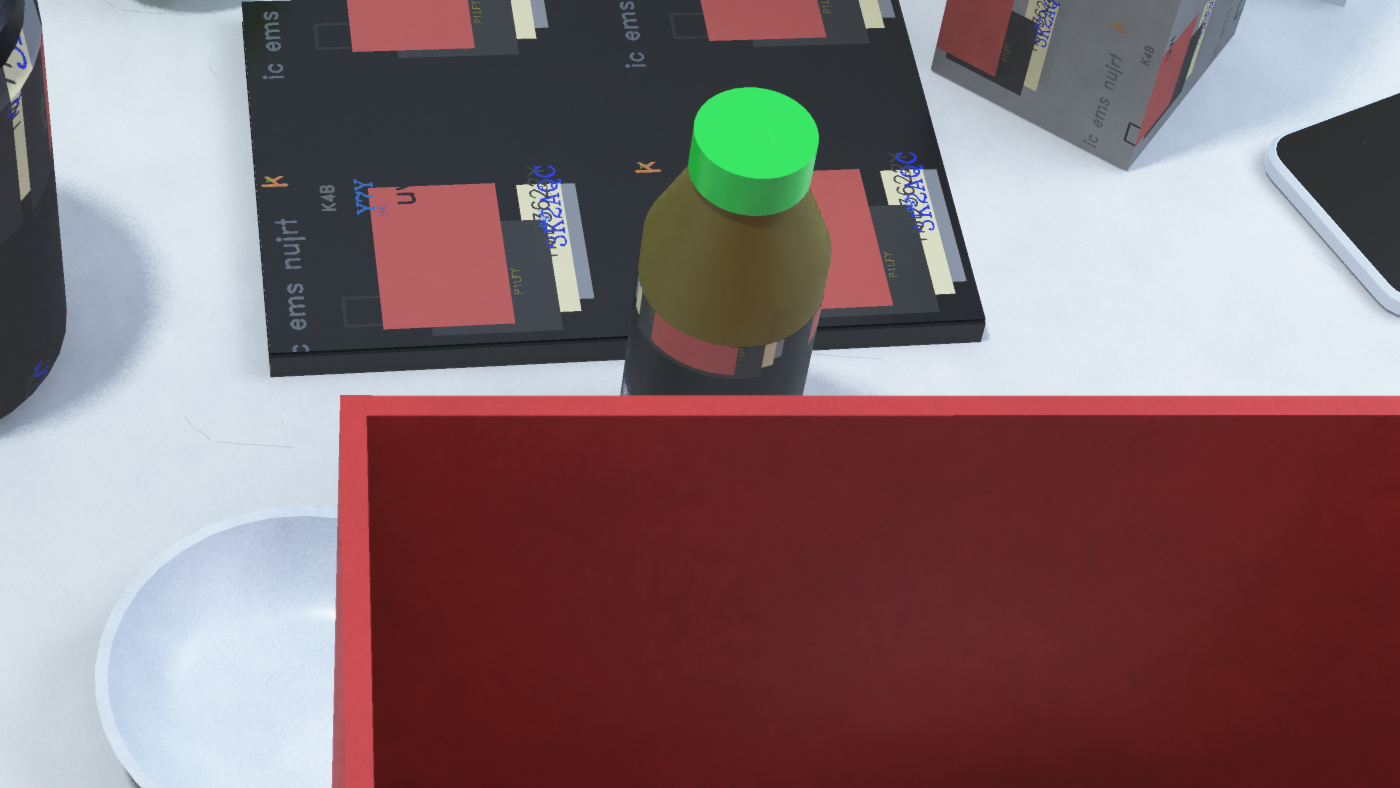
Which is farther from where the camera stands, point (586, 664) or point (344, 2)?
point (344, 2)

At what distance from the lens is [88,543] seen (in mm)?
773

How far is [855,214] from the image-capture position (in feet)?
2.830

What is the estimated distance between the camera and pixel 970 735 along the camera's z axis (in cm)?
63.2

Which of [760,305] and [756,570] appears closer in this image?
[756,570]

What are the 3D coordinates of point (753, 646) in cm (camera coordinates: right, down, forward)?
(1.1, 5.0, 59.8)

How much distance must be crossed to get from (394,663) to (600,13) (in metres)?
0.355

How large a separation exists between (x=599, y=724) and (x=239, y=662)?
0.540ft

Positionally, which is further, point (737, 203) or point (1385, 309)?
point (1385, 309)

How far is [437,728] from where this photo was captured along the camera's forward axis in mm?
612

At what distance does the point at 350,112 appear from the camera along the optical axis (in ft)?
2.843

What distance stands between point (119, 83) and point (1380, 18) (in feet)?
1.295

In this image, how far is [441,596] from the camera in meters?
0.576

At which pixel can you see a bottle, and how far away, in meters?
[732,258], 0.722 meters

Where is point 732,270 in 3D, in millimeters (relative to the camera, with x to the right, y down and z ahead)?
(8, -30, 723)

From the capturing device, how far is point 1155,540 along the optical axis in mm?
581

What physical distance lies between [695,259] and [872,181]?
15.8 cm

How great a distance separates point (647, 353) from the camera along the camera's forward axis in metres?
0.756
